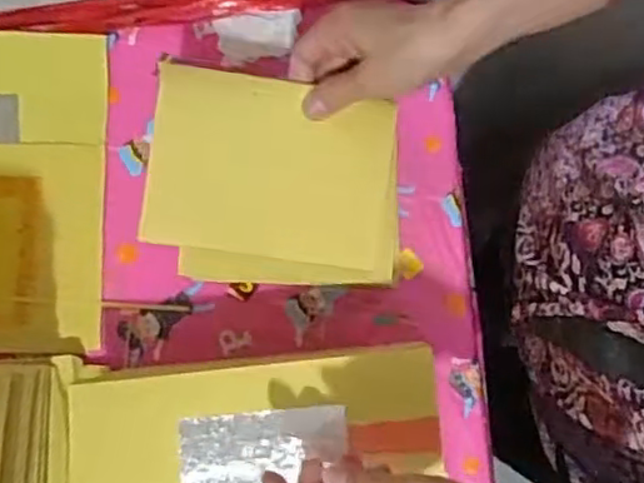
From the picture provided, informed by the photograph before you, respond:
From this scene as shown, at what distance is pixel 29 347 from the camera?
0.606m

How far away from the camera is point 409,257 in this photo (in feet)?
1.975

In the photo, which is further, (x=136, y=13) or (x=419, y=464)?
(x=136, y=13)

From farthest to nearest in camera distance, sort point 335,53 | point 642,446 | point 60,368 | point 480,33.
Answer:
point 60,368 → point 335,53 → point 480,33 → point 642,446

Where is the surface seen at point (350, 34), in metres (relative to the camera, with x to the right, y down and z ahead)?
(0.018, -0.126, 0.469)

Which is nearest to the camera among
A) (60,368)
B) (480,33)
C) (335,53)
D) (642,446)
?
(642,446)

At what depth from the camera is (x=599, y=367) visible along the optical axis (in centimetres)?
42.4

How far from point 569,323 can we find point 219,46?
0.344 metres

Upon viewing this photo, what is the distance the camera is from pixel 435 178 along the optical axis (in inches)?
23.95

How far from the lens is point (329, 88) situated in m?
0.502

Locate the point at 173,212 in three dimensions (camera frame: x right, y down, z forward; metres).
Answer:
(-0.096, -0.019, 0.508)

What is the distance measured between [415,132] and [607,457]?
284mm

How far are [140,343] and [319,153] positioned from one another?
0.214 m

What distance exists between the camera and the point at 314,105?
20.13 inches

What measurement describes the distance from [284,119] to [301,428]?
20.1 centimetres

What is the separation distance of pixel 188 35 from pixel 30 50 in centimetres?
12.4

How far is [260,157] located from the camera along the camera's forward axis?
0.515 meters

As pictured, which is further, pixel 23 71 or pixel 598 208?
pixel 23 71

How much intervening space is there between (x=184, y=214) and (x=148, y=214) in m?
0.023

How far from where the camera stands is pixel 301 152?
1.697 feet

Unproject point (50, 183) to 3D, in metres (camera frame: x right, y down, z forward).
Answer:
(-0.213, -0.046, 0.623)

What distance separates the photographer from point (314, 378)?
0.497 meters

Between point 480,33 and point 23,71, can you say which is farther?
point 23,71
